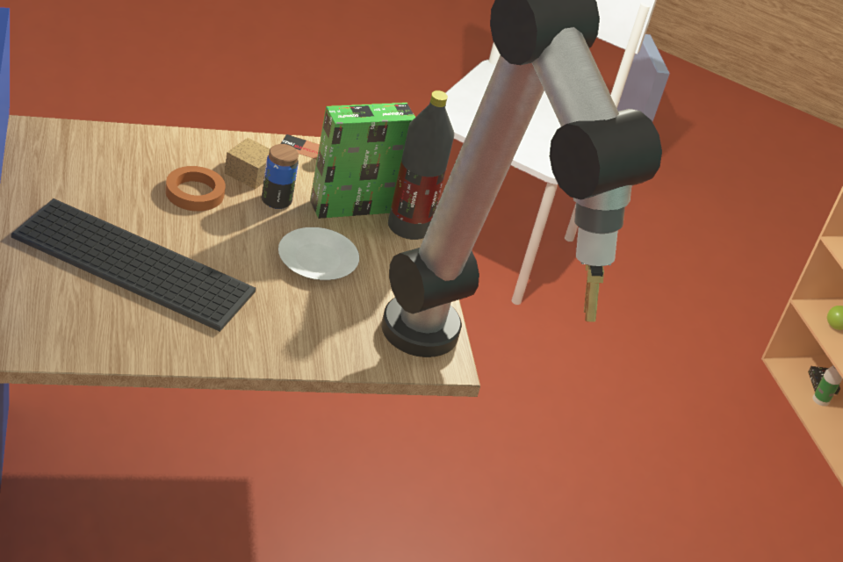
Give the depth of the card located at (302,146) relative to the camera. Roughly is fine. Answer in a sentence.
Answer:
From the viewpoint of this photo, the card located at (302,146) is 2.9 m away.
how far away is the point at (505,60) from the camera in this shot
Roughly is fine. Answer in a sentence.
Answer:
The estimated depth of the point at (505,60) from the camera is 2.1 m.
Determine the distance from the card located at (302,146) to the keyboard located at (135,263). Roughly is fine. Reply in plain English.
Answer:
Straight-line distance, the card located at (302,146) to the keyboard located at (135,263): 0.5 m.
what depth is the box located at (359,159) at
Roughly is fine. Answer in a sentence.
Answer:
Along the camera's viewing axis, the box located at (359,159) is 2.7 m out.
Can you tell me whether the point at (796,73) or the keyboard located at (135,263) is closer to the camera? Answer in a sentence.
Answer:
Depth-wise, of the point at (796,73) and the keyboard located at (135,263), the nearer is the keyboard located at (135,263).
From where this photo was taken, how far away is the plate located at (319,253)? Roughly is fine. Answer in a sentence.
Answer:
The plate located at (319,253) sits 2.7 m from the camera.
